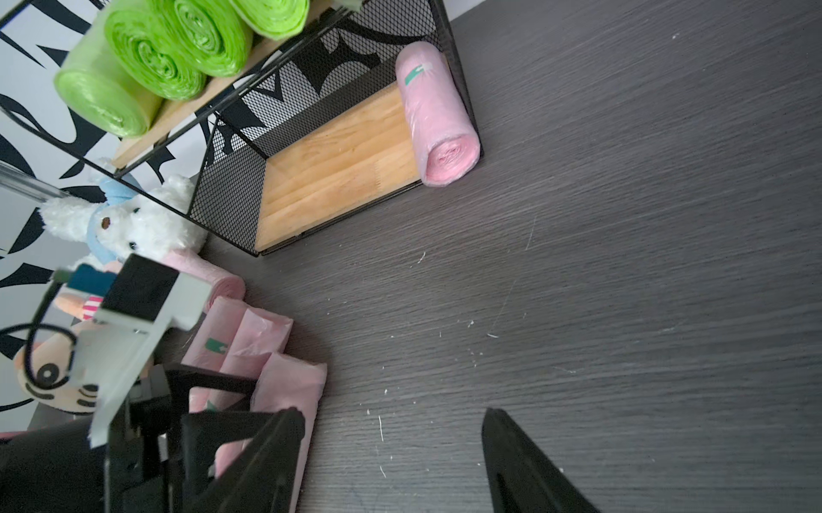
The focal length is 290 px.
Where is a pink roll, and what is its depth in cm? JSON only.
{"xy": [443, 134], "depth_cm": 22.6}
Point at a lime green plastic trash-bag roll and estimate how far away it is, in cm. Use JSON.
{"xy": [95, 86], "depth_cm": 19.1}
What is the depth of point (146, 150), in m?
0.240
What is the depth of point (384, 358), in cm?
24.2
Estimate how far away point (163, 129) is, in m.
0.221
